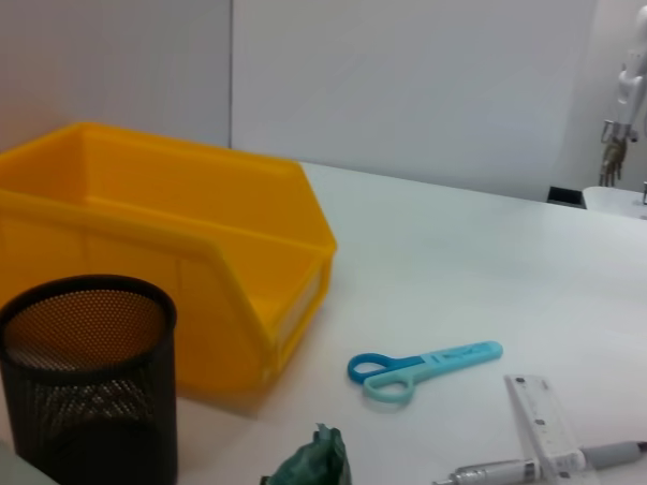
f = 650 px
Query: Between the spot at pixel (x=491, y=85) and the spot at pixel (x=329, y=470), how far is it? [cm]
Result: 54.5 cm.
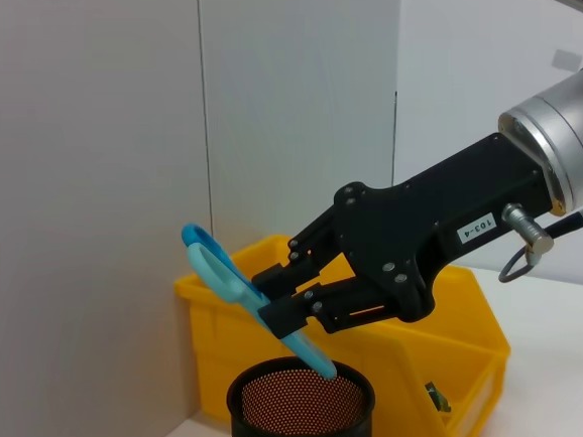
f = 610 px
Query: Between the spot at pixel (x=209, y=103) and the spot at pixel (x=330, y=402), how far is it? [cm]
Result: 23.6 cm.
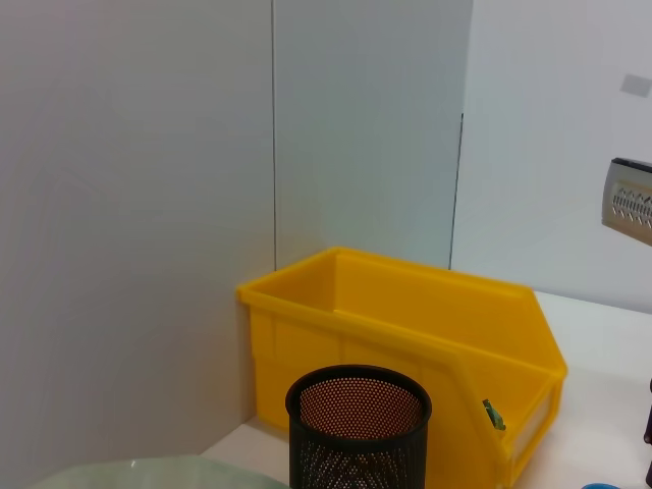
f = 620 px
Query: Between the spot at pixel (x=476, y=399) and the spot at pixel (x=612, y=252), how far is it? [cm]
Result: 46.8 cm.
